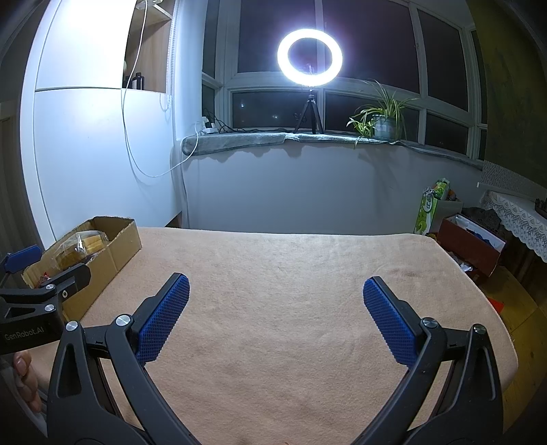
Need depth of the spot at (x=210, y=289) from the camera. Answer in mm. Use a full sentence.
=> The distance from the camera to the spot at (x=210, y=289) is 295 millimetres.
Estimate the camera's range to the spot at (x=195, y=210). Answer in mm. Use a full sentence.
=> In this image, the depth of the spot at (x=195, y=210) is roughly 900 millimetres.
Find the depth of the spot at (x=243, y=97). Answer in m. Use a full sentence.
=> The spot at (x=243, y=97) appears at a camera distance of 1.391 metres.
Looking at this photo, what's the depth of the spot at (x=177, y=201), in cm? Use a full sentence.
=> The spot at (x=177, y=201) lies at roughly 86.2 centimetres from the camera.
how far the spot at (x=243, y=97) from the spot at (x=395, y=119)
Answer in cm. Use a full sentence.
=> A string stretched from the spot at (x=243, y=97) to the spot at (x=395, y=119) would measure 112.5 centimetres.
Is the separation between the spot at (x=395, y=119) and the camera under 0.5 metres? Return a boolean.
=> false
